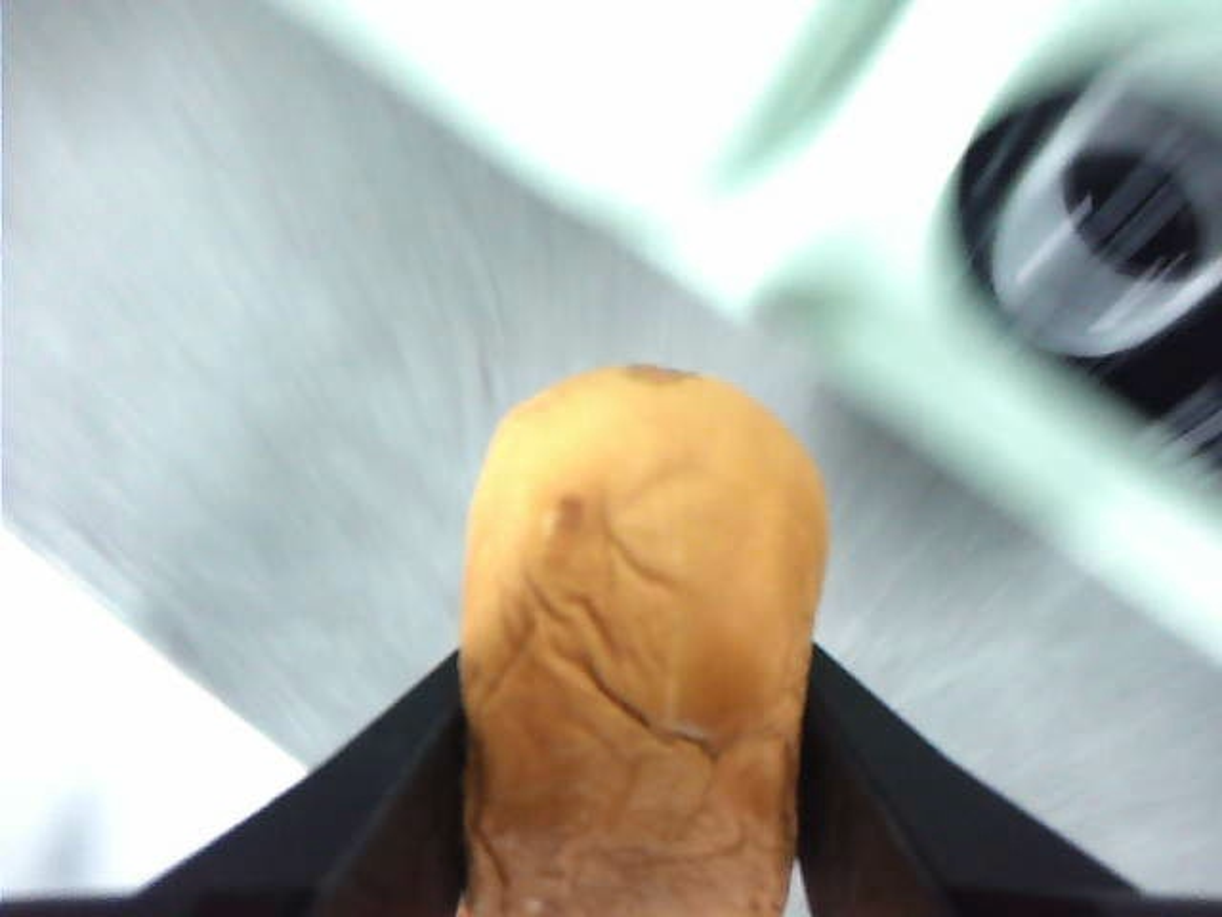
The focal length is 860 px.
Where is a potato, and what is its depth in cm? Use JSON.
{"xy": [640, 614], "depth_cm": 9.1}
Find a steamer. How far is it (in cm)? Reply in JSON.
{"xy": [1096, 228], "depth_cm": 13.0}
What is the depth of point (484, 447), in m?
0.244
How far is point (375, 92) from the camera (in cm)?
23.1
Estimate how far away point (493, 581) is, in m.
0.096
